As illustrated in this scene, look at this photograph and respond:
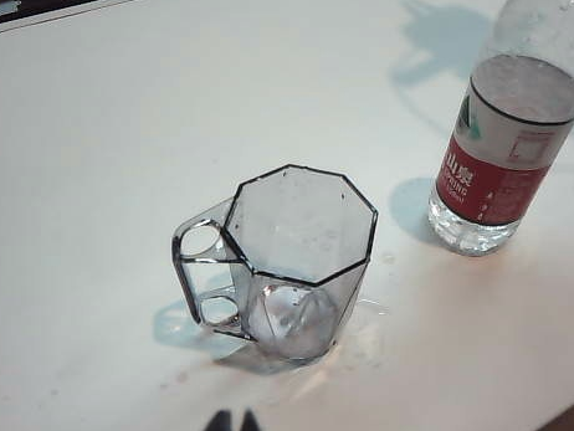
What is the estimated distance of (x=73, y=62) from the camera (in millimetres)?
537

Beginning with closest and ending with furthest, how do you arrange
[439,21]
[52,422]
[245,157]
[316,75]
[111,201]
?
[52,422] → [111,201] → [245,157] → [316,75] → [439,21]

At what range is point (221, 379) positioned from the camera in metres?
0.345

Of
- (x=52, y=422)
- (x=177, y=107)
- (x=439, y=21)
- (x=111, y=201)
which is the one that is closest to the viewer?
(x=52, y=422)

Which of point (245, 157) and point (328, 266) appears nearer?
point (328, 266)

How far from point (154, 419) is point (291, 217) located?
14.1cm

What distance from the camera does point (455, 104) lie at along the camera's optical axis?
0.522 metres

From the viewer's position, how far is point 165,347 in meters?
0.356

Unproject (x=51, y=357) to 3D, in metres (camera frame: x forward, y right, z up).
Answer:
(0.349, -0.144, -0.087)

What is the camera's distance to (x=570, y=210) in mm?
445

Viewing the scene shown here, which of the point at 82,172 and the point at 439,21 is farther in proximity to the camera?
the point at 439,21

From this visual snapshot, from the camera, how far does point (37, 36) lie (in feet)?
1.844

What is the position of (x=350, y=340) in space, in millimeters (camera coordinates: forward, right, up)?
(365, 41, -81)

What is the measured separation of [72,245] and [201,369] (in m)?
0.136

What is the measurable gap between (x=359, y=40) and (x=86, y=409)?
433 millimetres

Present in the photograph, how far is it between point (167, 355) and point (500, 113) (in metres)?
0.246

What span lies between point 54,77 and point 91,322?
0.266 m

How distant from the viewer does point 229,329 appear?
355 mm

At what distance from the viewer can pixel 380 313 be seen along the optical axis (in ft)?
1.240

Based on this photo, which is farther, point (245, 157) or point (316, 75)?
point (316, 75)

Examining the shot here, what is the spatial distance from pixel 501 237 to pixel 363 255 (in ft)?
0.509

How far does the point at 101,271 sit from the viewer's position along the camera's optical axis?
0.390m

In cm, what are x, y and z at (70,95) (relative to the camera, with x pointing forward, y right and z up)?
(50.7, -19.4, 10.8)
